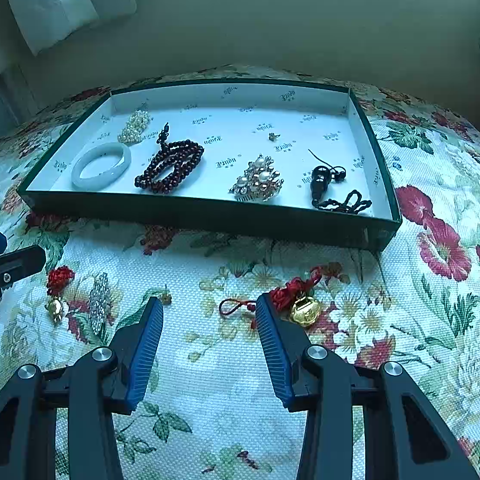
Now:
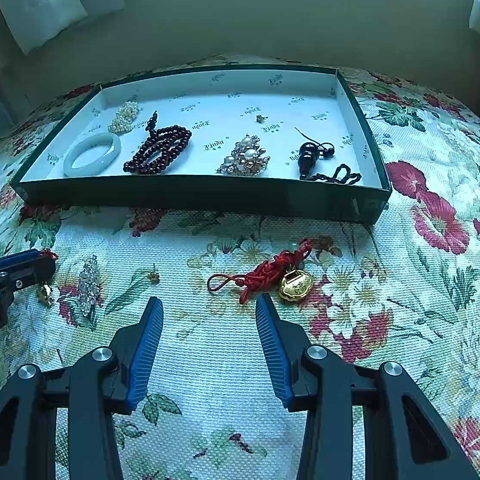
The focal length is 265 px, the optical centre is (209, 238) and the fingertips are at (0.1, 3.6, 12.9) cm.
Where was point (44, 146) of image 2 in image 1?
[52, 153]
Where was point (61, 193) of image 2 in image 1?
[69, 205]
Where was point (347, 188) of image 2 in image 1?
[360, 218]
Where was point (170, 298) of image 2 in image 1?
[182, 320]
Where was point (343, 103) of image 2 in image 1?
[355, 123]
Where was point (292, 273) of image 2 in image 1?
[302, 300]
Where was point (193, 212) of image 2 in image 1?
[205, 232]
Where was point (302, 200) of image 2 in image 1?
[314, 227]
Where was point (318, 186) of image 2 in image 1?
[331, 214]
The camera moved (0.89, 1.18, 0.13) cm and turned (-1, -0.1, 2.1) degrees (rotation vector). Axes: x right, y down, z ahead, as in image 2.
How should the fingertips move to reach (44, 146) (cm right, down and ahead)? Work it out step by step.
Same point in image 1: (52, 153)
Lens distortion: too large to triangulate
Estimated depth ≈ 24.9 cm
Right of the camera ≈ -19.1 cm
Down from the camera ≈ -10.6 cm
From the fingertips = (right, down, depth) - fingertips = (-19.1, -10.6, 24.9) - (0.1, 3.6, 12.9) = (-19.2, -14.2, 12.0) cm
Between the fingers? no
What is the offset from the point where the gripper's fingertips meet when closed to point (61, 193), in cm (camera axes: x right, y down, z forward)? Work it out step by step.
Same point in image 1: (69, 205)
Lens distortion: too large to triangulate
Estimated depth ≈ 20.4 cm
Right of the camera ≈ -13.0 cm
Down from the camera ≈ -3.9 cm
From the fingertips = (right, down, depth) - fingertips = (-13.0, -3.9, 20.4) - (0.1, 3.6, 12.9) = (-13.1, -7.5, 7.5) cm
Between the fingers? no
